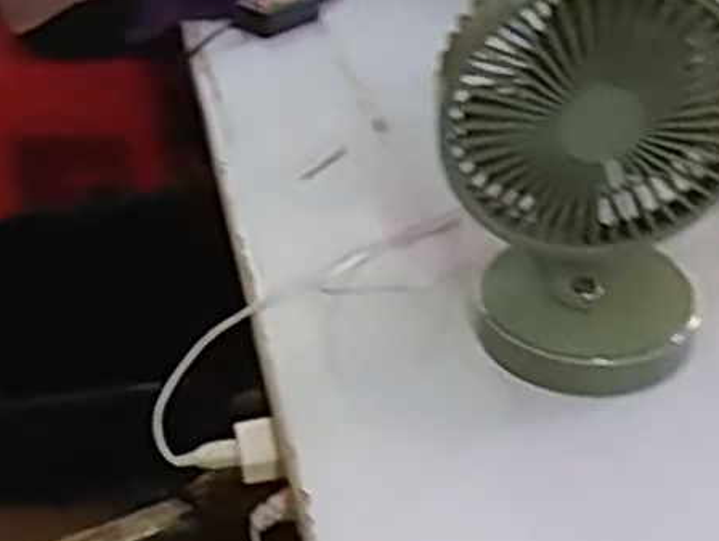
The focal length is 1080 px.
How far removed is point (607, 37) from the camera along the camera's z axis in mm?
550

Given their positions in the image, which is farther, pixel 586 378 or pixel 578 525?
pixel 586 378

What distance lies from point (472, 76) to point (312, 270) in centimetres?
18.8

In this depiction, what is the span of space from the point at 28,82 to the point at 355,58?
773 mm

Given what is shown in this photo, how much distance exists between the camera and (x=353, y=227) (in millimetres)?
761

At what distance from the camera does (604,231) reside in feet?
2.050

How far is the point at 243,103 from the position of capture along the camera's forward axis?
92.1 cm

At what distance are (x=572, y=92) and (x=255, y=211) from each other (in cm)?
28.1

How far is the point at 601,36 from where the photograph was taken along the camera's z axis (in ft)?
1.806

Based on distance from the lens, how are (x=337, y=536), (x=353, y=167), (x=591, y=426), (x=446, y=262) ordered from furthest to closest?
(x=353, y=167)
(x=446, y=262)
(x=591, y=426)
(x=337, y=536)

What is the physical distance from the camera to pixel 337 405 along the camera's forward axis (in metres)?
0.607

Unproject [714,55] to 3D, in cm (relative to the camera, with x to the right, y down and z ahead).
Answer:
(18.5, -11.2, 56.4)

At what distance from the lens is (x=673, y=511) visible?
56.0cm

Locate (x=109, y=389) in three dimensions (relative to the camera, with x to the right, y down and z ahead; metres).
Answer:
(-0.253, 0.120, 1.091)

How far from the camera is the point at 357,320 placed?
0.664 metres

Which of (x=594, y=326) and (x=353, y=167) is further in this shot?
(x=353, y=167)

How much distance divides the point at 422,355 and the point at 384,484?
9.6 cm

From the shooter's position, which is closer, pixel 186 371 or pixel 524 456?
pixel 524 456

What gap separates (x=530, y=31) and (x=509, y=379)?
7.74 inches

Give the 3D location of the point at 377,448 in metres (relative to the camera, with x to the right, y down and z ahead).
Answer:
(0.010, 0.095, 0.582)

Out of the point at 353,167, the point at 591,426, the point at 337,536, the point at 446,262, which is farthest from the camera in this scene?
the point at 353,167

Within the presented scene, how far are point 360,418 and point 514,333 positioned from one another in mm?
108

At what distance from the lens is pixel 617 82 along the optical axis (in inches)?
22.23
